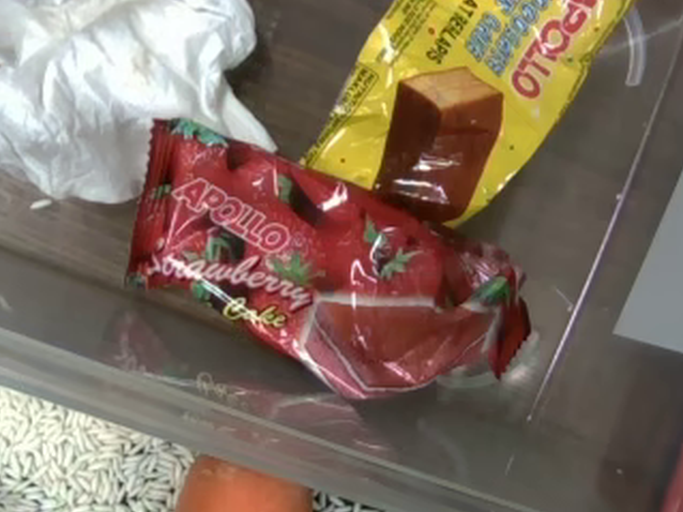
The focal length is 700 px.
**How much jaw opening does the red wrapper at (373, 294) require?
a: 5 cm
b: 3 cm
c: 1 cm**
a

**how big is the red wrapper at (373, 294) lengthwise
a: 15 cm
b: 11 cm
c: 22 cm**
b

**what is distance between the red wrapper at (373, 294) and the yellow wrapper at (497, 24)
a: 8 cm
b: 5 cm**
a

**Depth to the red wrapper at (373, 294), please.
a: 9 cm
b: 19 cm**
b

